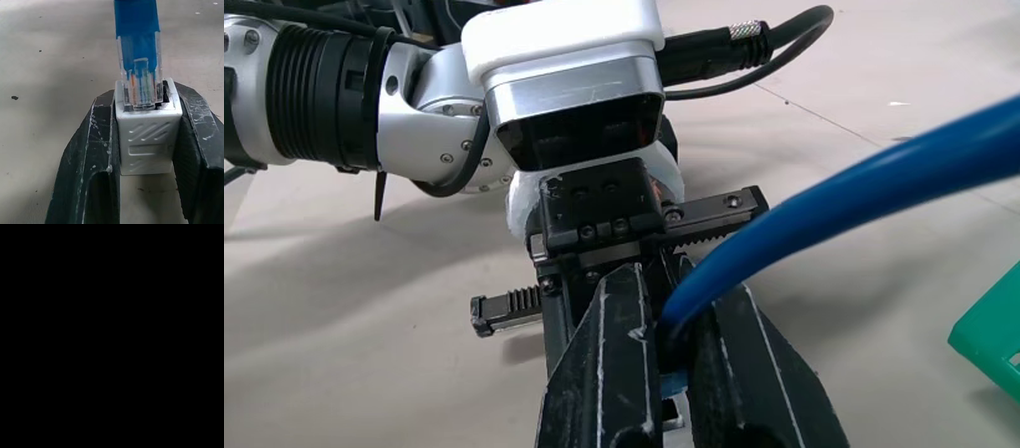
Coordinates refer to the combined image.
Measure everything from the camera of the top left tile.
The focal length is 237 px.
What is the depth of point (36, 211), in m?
0.083
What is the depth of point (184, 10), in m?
0.176
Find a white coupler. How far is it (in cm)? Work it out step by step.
Position in the image: (146, 130)
Endpoints: (119, 128), (179, 124)
Size in the image = sqrt((179 - 119)^2 + (128 - 124)^2) = 60 px
Actual size ≈ 1.8 cm
Depth = focal length * actual size / size in the image = 237 * 1.8 / 60 = 7.1 cm
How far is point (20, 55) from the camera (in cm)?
15.0
